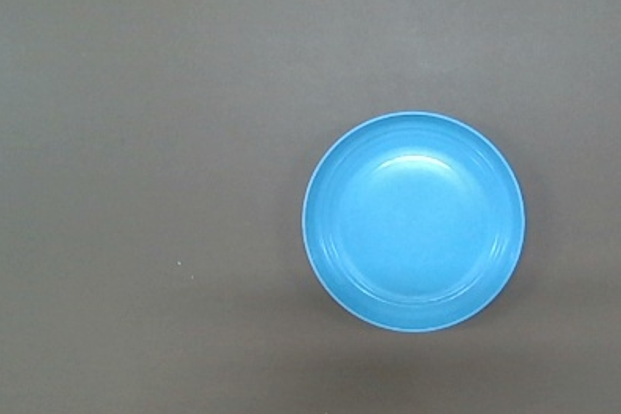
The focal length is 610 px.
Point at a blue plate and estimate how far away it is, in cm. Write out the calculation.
Location: (414, 222)
Edges: (302, 222), (525, 222)
Span in the image = 525 − 302 = 223 px
Real span ≈ 19.9 cm
Depth = focal length × real span ÷ span in the image = 610 × 19.9 ÷ 223 = 54.4 cm
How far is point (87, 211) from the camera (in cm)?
57.7
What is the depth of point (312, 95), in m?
0.558
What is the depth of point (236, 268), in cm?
57.9
